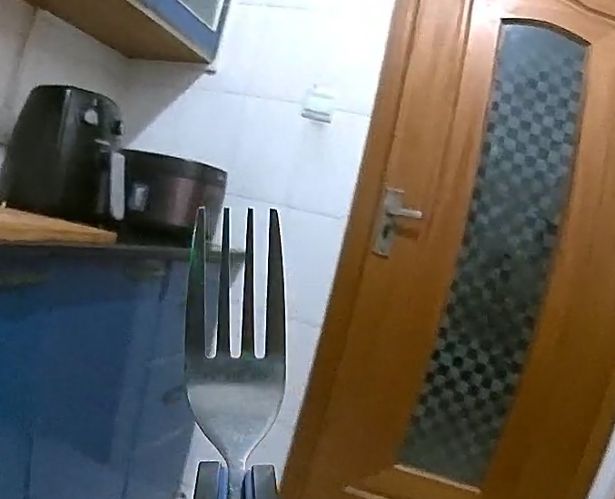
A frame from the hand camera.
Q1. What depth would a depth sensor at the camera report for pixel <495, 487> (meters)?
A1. It's roughly 1.39 meters from the lens.

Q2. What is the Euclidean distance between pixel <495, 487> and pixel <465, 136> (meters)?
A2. About 0.95 meters, straight-line.

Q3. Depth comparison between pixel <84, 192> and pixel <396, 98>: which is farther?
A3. pixel <396, 98>

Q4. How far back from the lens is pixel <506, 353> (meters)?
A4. Somewhere near 1.41 meters.

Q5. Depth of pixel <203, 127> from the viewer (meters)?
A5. Its depth is about 1.61 meters.

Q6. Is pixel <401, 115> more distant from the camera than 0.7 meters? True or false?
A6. true

